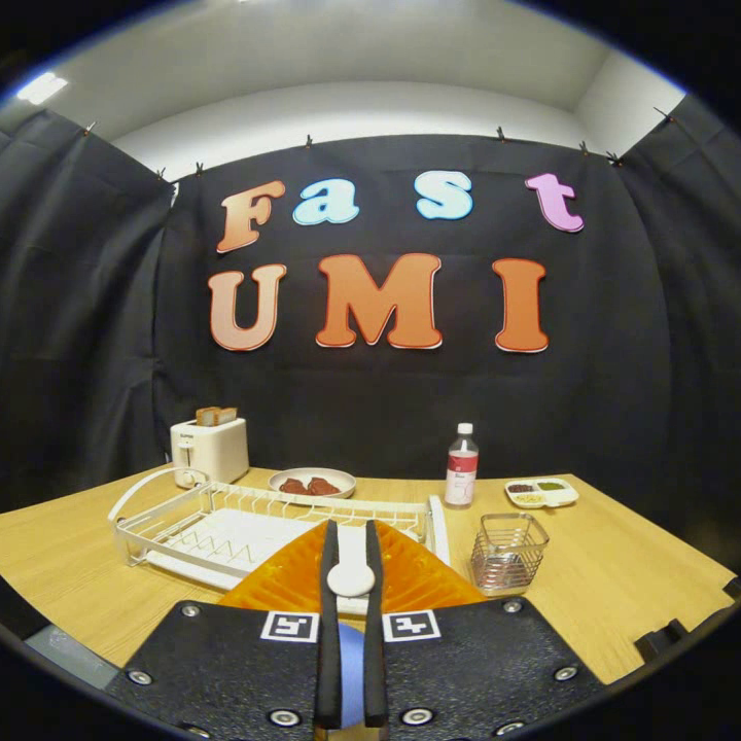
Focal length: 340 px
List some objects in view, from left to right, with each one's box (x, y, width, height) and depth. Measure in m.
- white dish rack: [107, 467, 343, 147], 0.463 m
- black curtain: [156, 136, 515, 370], 0.761 m
- white toaster: [171, 418, 78, 70], 0.674 m
- orange letter: [208, 264, 78, 87], 1.001 m
- orange letter: [216, 180, 69, 73], 0.990 m
- light blue letter: [293, 179, 66, 46], 0.924 m
- orange letter: [316, 253, 126, 96], 0.863 m
- light blue letter: [414, 171, 59, 48], 0.841 m
- clear plastic bottle: [444, 423, 35, 85], 0.593 m
- wire mesh basket: [470, 514, 80, 83], 0.306 m
- orange letter: [493, 258, 55, 95], 0.808 m
- pink letter: [525, 173, 59, 60], 0.762 m

